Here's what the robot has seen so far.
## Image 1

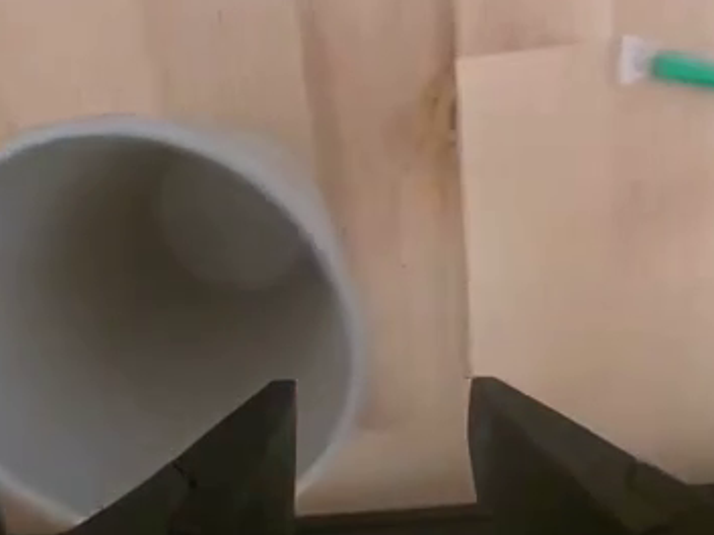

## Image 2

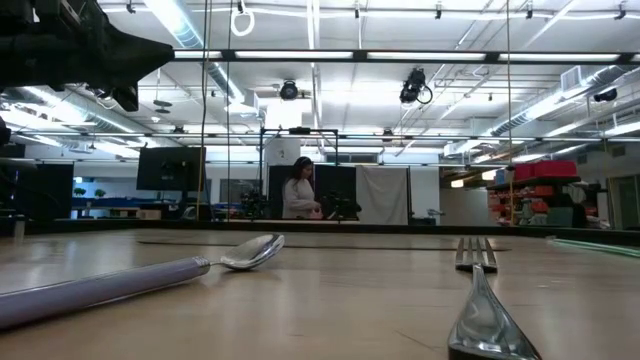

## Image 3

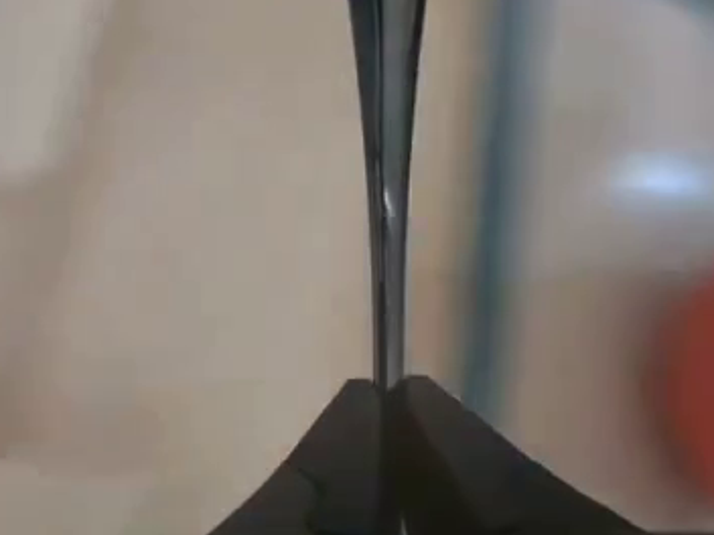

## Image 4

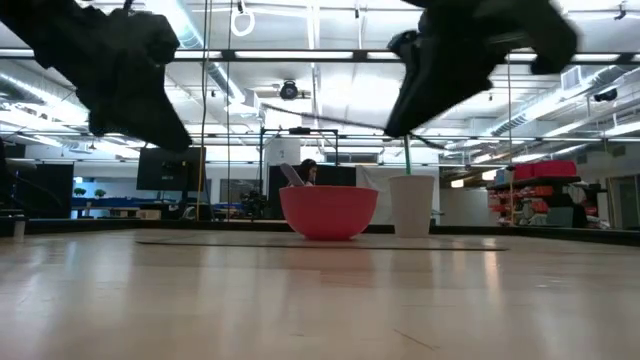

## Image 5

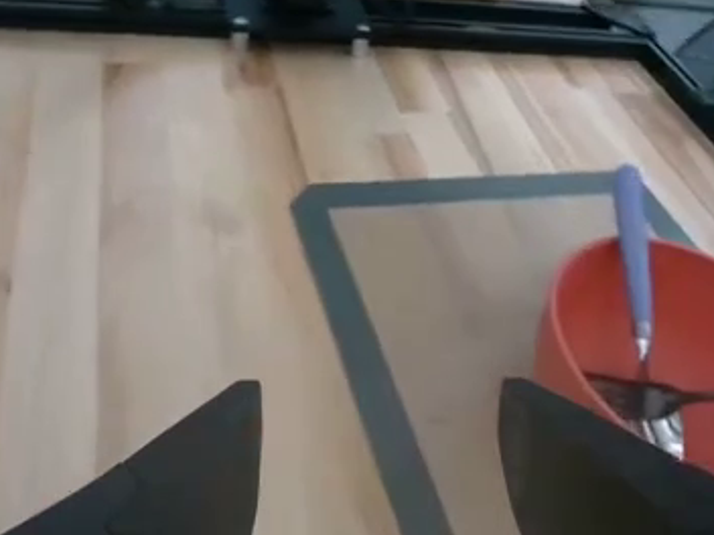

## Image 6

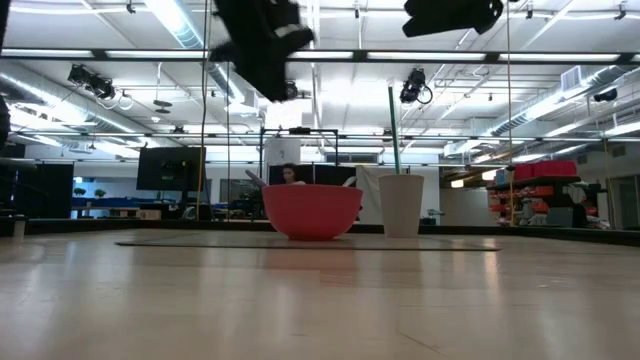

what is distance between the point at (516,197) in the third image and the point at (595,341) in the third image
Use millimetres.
67 mm

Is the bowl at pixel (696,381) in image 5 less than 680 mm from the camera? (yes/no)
yes

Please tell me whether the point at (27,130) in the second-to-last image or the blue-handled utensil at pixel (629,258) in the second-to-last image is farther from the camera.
the point at (27,130) in the second-to-last image

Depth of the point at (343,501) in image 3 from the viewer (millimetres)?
64 mm

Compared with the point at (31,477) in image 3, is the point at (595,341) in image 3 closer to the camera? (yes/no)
no

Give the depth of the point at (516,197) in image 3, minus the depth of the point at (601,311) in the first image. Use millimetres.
38 mm

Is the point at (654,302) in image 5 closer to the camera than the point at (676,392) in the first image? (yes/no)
no

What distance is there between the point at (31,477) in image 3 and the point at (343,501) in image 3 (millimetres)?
142 mm

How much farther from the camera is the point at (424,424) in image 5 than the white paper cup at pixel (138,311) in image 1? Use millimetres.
157 mm

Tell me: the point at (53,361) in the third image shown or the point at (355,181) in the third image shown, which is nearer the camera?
the point at (53,361) in the third image shown

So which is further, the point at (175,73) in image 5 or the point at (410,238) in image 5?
the point at (175,73) in image 5

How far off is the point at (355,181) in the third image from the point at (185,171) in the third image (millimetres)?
60 mm

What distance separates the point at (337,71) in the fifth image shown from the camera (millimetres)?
571 mm

